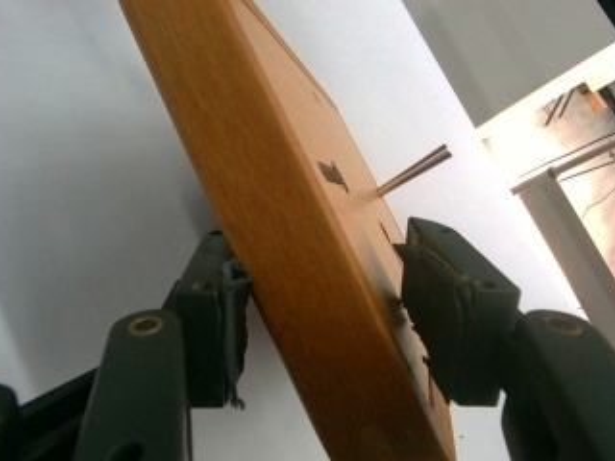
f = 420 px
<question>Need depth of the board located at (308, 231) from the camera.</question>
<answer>3.0 in</answer>
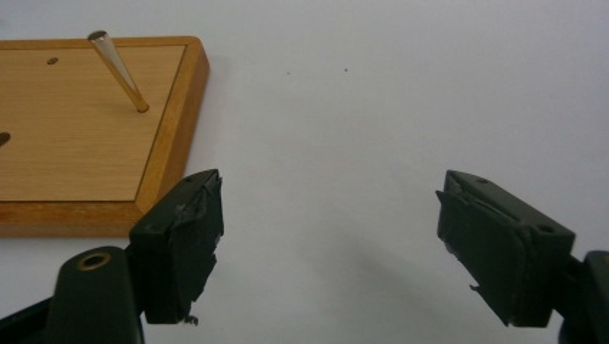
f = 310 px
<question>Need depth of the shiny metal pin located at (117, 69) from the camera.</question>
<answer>5.4 in</answer>
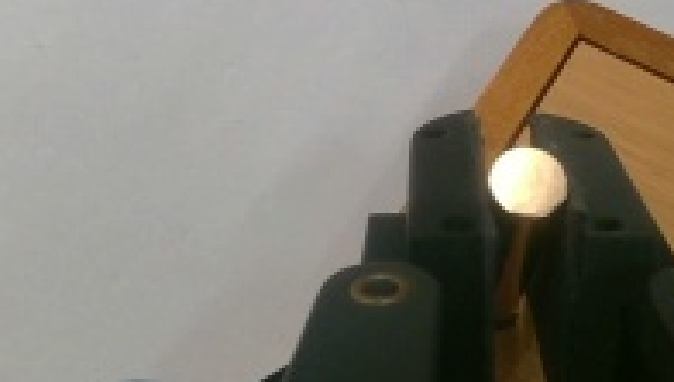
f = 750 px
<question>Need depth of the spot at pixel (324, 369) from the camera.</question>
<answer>2.5 in</answer>
